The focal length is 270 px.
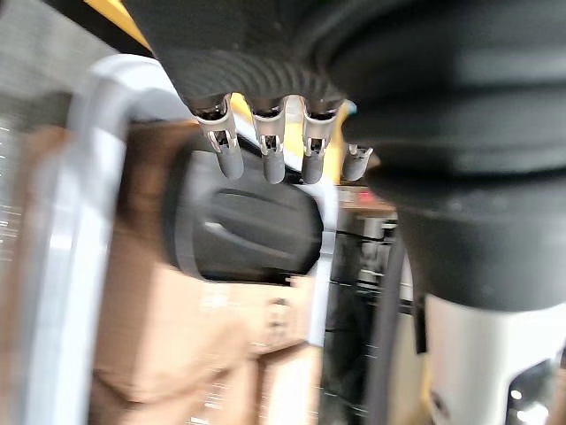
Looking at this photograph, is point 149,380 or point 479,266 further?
point 149,380

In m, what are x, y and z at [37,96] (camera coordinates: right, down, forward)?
(-0.498, -0.247, 0.512)

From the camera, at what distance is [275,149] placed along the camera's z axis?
161mm

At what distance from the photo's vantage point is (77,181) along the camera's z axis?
0.179 meters

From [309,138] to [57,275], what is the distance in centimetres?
18.7

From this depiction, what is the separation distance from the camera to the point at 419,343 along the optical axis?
6.8 cm

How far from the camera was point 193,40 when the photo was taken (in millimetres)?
67

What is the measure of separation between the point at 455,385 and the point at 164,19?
0.352 feet

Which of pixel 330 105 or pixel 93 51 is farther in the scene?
pixel 93 51

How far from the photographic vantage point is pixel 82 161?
7.06 inches

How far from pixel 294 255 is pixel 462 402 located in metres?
0.308

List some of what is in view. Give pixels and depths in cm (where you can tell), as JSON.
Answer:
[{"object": "pale grey bin", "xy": [83, 177], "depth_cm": 18.1}, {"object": "black housing", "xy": [252, 226]}]

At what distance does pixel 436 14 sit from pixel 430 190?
28 mm

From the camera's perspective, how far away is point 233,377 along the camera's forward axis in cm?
30.7

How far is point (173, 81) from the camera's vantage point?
87 mm

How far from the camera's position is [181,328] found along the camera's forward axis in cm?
23.8

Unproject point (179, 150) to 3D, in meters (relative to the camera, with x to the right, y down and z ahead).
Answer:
(-0.085, -0.054, 0.202)
